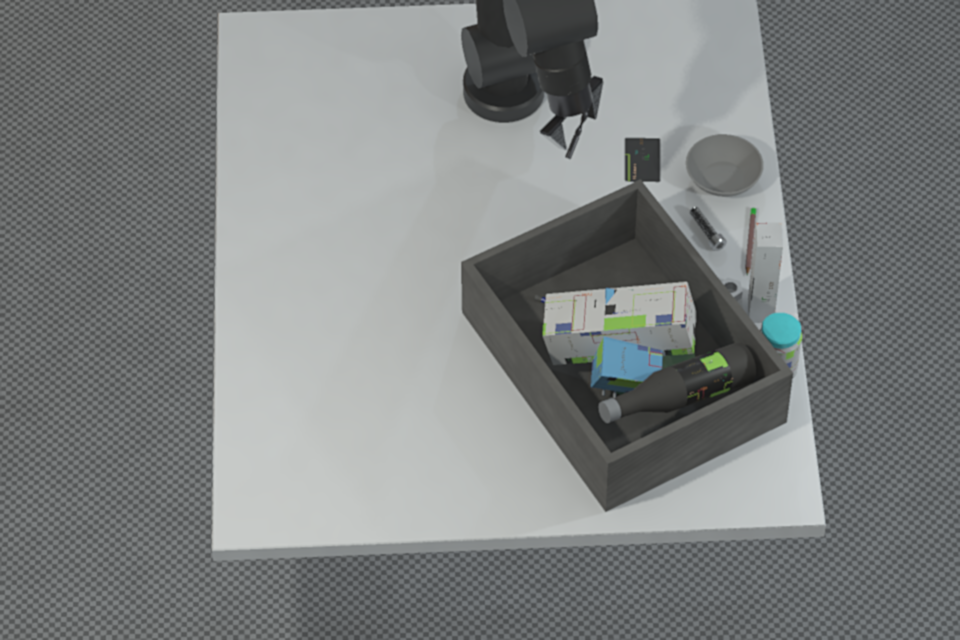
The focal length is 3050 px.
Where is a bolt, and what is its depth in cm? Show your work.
Position in the image: (708, 230)
Edges: (691, 208), (722, 248)
Size in the image = √((722 − 691)² + (248 − 208)²) = 51 px
Physical size ≈ 7.8 cm
Distance = focal length × physical size ÷ size in the image = 3050 × 7.8 ÷ 51 = 466.5 cm
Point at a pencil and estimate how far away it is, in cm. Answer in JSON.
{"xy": [750, 240], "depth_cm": 449.5}
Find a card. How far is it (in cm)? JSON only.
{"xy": [642, 159], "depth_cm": 459.9}
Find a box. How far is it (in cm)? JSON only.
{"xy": [765, 270], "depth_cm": 431.5}
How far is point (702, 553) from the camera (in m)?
5.166
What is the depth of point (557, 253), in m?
4.425
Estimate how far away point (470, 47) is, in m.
4.575
